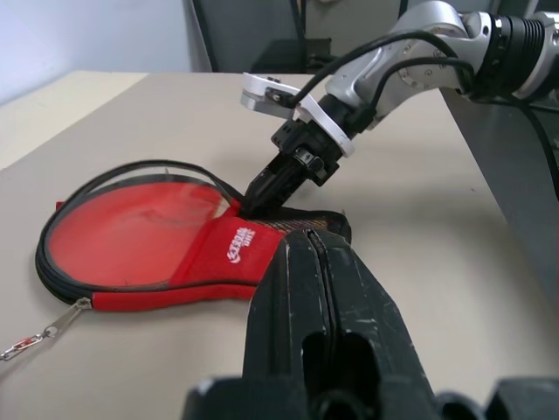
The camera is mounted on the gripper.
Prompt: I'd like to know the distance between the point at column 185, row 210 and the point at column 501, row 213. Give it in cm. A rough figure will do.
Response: Around 30 cm

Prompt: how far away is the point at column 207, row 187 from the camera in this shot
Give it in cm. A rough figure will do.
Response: Around 36 cm

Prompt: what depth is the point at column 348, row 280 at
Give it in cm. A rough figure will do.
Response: Around 7 cm

